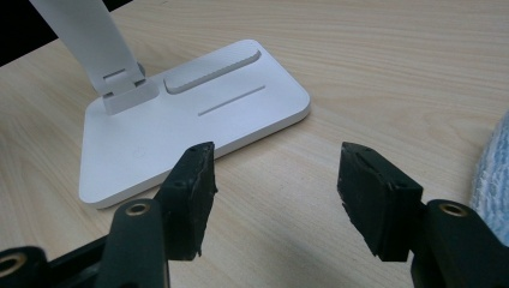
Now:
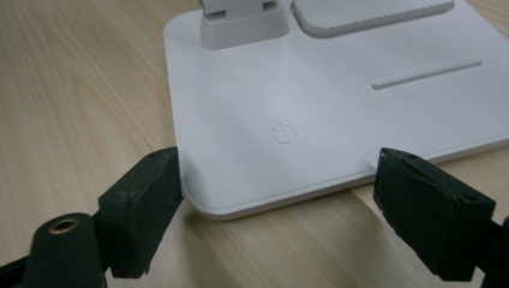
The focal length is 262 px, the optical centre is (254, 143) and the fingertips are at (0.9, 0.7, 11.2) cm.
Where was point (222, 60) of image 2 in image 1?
[117, 119]
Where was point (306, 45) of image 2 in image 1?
[167, 99]
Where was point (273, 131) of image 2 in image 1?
[134, 152]
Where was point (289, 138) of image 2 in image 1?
[142, 154]
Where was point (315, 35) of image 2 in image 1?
[173, 92]
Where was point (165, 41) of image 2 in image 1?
[84, 120]
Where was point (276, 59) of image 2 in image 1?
[148, 111]
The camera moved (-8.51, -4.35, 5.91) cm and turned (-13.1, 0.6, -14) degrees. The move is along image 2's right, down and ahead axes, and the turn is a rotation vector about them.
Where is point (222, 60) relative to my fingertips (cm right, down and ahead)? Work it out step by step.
Match in image 1: (117, 119)
Lens distortion: small
Corrected for the turn = (117, 119) rotated by (13.1, -0.6, 14) degrees = (123, 20)
Parallax in x = 123 - 222 = -99 px
Pixels from centre = 123 - 254 = -131 px
Depth = (focal length · move right - pixels from centre · move ahead) / parallax = (262 · (-8.51) - (-131) · 5.91) / (-99) = (-2229.62 - (-774.21)) / (-99) = -1455.41 / (-99) = 14.7 cm
Right of the camera = (x - centre x) · depth / focal length = (222 - 254) · 14.7 / 262 = -1.8 cm
Down from the camera = (y - centre y) · depth / focal length = (60 - 143) · 14.7 / 262 = -4.7 cm
Offset = (right, down, depth) - fingertips = (-1.8, -4.7, 14.7) - (0.9, 0.7, 11.2) = (-2.7, -5.4, 3.5) cm
Between the fingers? no
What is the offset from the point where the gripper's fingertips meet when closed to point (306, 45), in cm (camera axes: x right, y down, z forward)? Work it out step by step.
Match in image 1: (167, 99)
Lens distortion: small
Corrected for the turn = (167, 99) rotated by (13.1, -0.6, 14) degrees = (179, 12)
Parallax in x = 179 - 306 = -127 px
Pixels from centre = 179 - 254 = -75 px
Depth = (focal length · move right - pixels from centre · move ahead) / parallax = (262 · (-8.51) - (-75) · 5.91) / (-127) = (-2229.62 - (-443.25)) / (-127) = -1786.37 / (-127) = 14.1 cm
Right of the camera = (x - centre x) · depth / focal length = (306 - 254) · 14.1 / 262 = 2.8 cm
Down from the camera = (y - centre y) · depth / focal length = (45 - 143) · 14.1 / 262 = -5.3 cm
Offset = (right, down, depth) - fingertips = (2.8, -5.3, 14.1) - (0.9, 0.7, 11.2) = (1.9, -6.0, 2.9) cm
Between the fingers? no
